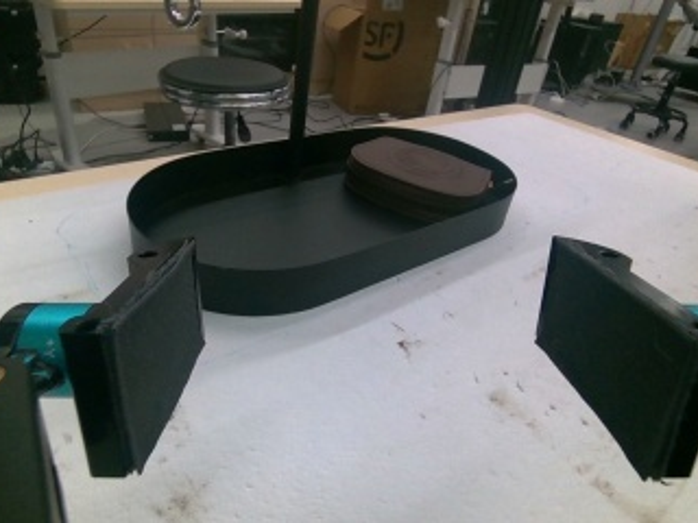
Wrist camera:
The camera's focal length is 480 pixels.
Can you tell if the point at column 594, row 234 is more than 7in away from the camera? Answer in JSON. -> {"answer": true}
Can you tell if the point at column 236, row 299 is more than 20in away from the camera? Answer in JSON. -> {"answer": false}
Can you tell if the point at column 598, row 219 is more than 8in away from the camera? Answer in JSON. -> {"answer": true}
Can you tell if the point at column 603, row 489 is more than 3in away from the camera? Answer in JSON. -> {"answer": true}
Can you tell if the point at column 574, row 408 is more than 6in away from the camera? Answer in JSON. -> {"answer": true}
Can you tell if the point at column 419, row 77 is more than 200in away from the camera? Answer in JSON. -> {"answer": false}
